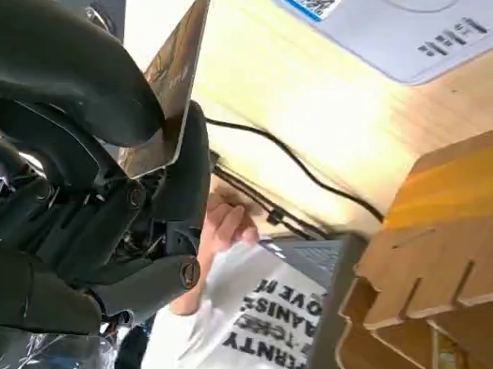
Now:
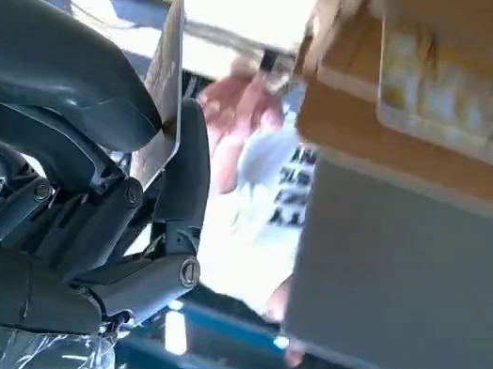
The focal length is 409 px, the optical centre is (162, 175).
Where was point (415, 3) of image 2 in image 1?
[460, 329]
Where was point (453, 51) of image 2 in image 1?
[478, 364]
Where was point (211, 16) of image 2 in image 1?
[242, 171]
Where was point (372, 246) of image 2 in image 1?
out of view
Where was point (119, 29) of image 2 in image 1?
hidden
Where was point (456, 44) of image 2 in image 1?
[481, 361]
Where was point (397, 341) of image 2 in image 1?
out of view
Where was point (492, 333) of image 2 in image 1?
out of view
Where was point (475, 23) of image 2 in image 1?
out of view
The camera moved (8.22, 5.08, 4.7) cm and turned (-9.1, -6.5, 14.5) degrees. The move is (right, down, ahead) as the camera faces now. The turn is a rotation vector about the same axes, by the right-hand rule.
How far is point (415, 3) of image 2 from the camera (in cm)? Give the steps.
Match in image 1: (460, 329)
Lens distortion: small
Without the rotation = (460, 329) rotated by (9.1, 6.5, -14.5) degrees = (550, 181)
Shift in y = 181 - 3 = 178 px
Pixels from centre = 181 - 175 = 6 px
Depth = (focal length × move down - pixels from centre × move ahead) / shift = (409 × 5.08 - 6 × 4.7) / 178 = (2077.72 - 28.2) / 178 = 2049.52 / 178 = 11.5 cm
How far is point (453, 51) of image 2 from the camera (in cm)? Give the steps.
Match in image 1: (478, 364)
Lens distortion: small
Without the rotation = (478, 364) rotated by (9.1, 6.5, -14.5) degrees = (575, 212)
Shift in y = 212 - 51 = 161 px
Pixels from centre = 212 - 175 = 37 px
Depth = (focal length × move down - pixels from centre × move ahead) / shift = (409 × 5.08 - 37 × 4.7) / 161 = (2077.72 - 173.9) / 161 = 1903.82 / 161 = 11.8 cm
